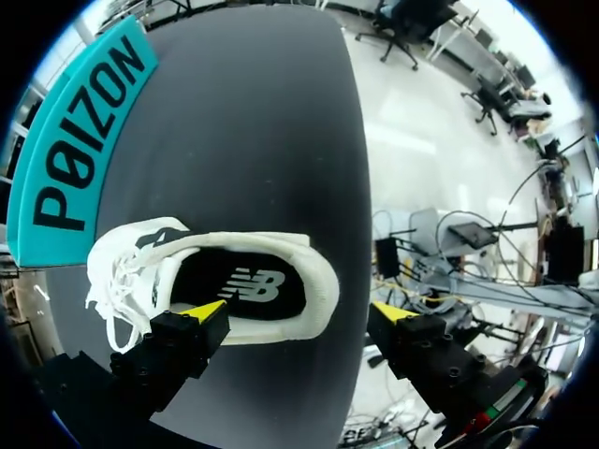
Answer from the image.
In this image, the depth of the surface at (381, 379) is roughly 0.95 metres.
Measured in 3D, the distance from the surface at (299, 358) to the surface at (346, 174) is 0.23 metres.
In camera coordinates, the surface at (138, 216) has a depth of 0.19 metres.
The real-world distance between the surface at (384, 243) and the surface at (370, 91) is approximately 1.12 metres.
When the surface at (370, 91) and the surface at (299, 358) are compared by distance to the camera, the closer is the surface at (299, 358).
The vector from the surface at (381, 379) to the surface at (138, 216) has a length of 1.47 metres.
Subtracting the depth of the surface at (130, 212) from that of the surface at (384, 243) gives 0.70 metres.
